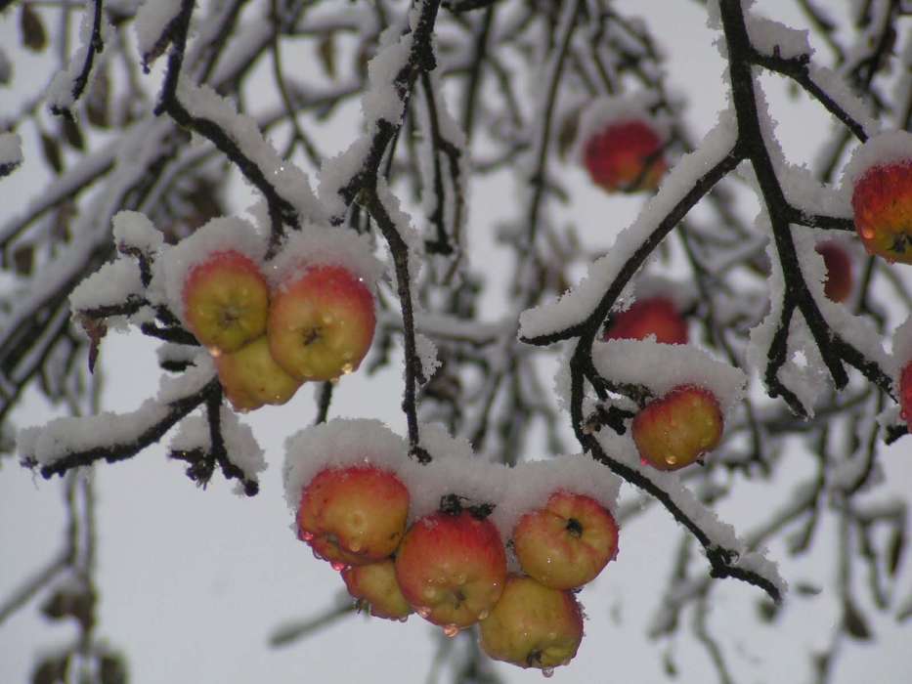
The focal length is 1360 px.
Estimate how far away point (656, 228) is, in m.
0.521
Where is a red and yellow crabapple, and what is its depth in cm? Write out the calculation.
Pixel: (452, 568)
Edge pixels: (450, 513), (454, 632)
Size in pixels = √((454 - 450)² + (632 - 513)²) = 119 px
Physical size ≈ 4.7 cm
Depth = focal length · physical size / size in pixels = 1360 · 4.7 / 119 = 53.7 cm
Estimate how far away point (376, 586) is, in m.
0.560
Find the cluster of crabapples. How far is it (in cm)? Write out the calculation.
Pixel: (455, 534)
Edge pixels: (284, 475), (589, 580)
Size in pixels = √((589 - 284)² + (580 - 475)²) = 323 px
Physical size ≈ 12.9 cm
Depth = focal length · physical size / size in pixels = 1360 · 12.9 / 323 = 54.3 cm
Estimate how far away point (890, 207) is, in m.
0.514
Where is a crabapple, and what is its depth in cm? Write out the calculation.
Pixel: (321, 323)
Edge pixels: (294, 376), (347, 270)
Size in pixels = √((347 - 294)² + (376 - 270)²) = 119 px
Physical size ≈ 4.4 cm
Depth = focal length · physical size / size in pixels = 1360 · 4.4 / 119 = 50.3 cm
